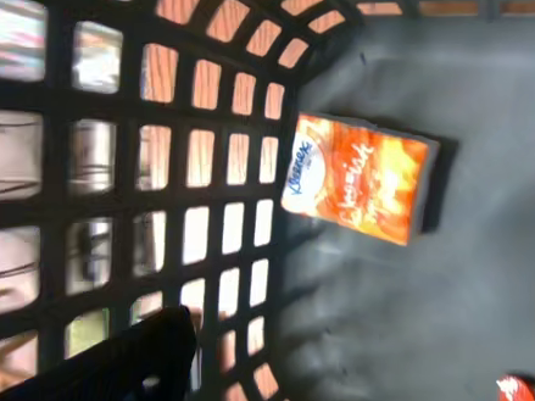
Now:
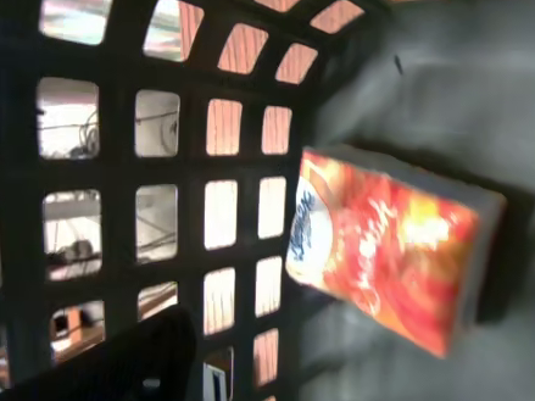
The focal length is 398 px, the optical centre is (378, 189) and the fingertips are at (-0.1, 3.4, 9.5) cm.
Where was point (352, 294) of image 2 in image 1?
[339, 212]
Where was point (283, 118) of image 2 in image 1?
[278, 93]
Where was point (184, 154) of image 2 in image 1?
[221, 109]
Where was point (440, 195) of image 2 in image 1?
[402, 137]
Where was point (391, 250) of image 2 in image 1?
[370, 175]
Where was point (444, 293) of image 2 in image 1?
[407, 198]
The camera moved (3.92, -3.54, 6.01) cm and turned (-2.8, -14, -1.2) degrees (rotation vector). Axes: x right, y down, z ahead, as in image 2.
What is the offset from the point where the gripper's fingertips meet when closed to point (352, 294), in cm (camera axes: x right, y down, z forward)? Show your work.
Match in image 1: (339, 212)
Lens distortion: small
Without the rotation = (339, 212) rotated by (2.8, 14, 1.2) degrees = (437, 193)
Parallax in y = 193 - 294 = -101 px
Pixels from centre = 193 - 189 = 4 px
Depth = (focal length * move down - pixels from centre * move ahead) / parallax = (398 * (-3.54) - 4 * 6.01) / (-101) = (-1408.92 - 24.04) / (-101) = -1432.96 / (-101) = 14.2 cm
Right of the camera = (x - centre x) * depth / focal length = (352 - 378) * 14.2 / 398 = -0.9 cm
Down from the camera = (y - centre y) * depth / focal length = (294 - 189) * 14.2 / 398 = 3.7 cm
From the fingertips = (right, down, depth) - fingertips = (-0.9, 3.7, 14.2) - (-0.1, 3.4, 9.5) = (-0.8, 0.3, 4.7) cm
Between the fingers? no
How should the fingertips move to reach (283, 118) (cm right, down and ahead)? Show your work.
Match in image 1: (278, 93)
Lens distortion: small
Without the rotation = (278, 93) rotated by (2.8, 14, 1.2) degrees = (379, 74)
Parallax in x = 379 - 283 = 96 px
Pixels from centre = 379 - 378 = 1 px
Depth = (focal length * move right - pixels from centre * move ahead) / parallax = (398 * 3.92 - 1 * 6.01) / 96 = (1560.16 - 6.01) / 96 = 1554.15 / 96 = 16.2 cm
Right of the camera = (x - centre x) * depth / focal length = (283 - 378) * 16.2 / 398 = -3.9 cm
Down from the camera = (y - centre y) * depth / focal length = (118 - 189) * 16.2 / 398 = -2.9 cm
From the fingertips = (right, down, depth) - fingertips = (-3.9, -2.9, 16.2) - (-0.1, 3.4, 9.5) = (-3.8, -6.3, 6.7) cm
Between the fingers? no
